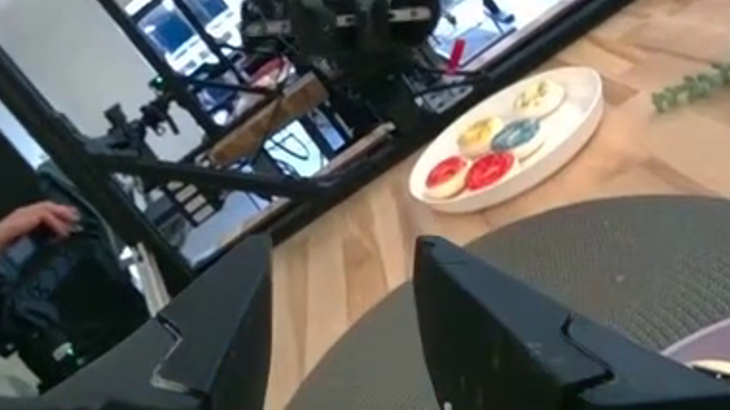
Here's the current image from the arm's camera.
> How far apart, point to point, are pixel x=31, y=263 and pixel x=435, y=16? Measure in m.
0.656 meters
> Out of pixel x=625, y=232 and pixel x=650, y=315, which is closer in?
pixel x=650, y=315
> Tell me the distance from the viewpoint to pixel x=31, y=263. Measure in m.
0.851 meters
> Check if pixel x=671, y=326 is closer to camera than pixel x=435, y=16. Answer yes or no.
yes
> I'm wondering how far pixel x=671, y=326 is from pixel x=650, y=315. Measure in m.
0.015 meters
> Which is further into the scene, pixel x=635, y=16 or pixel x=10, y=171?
pixel x=10, y=171
